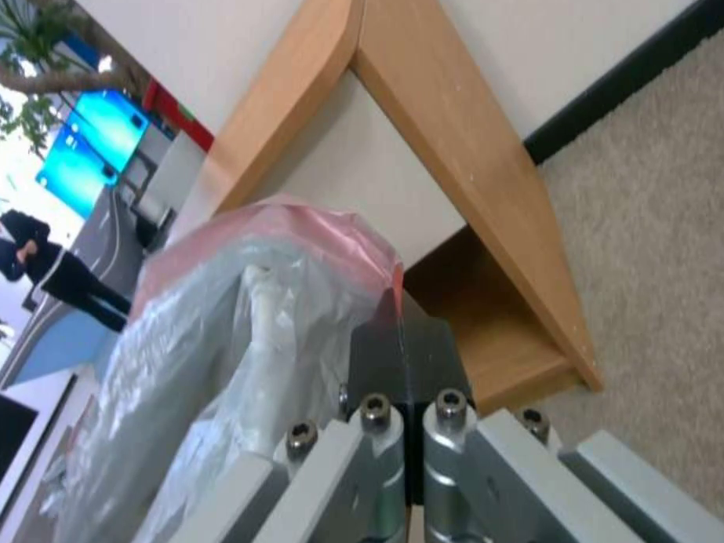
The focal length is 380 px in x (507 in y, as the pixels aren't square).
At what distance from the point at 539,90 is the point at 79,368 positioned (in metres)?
5.741

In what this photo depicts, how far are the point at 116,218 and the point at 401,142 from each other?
5.749 meters

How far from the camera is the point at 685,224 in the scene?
49.3 centimetres

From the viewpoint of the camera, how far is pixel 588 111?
66.6cm

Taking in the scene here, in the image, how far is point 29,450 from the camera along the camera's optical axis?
4.483m

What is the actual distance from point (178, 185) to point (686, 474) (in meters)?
1.151

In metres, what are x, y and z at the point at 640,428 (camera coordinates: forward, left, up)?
(0.434, -0.323, -0.136)

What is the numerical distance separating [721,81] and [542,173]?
0.256m

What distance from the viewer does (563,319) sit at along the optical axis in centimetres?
44.0

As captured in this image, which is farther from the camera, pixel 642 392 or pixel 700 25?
pixel 700 25

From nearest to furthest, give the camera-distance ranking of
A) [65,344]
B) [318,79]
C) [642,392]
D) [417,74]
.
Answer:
1. [318,79]
2. [417,74]
3. [642,392]
4. [65,344]

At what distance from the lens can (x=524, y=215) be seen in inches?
18.64

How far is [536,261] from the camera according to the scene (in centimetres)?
43.8

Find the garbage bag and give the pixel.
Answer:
(250, 304)

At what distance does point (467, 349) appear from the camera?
1.860 ft

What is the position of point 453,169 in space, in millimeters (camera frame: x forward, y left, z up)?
(326, -78, 65)

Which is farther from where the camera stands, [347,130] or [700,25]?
[700,25]

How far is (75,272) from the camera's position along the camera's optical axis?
11.319 ft
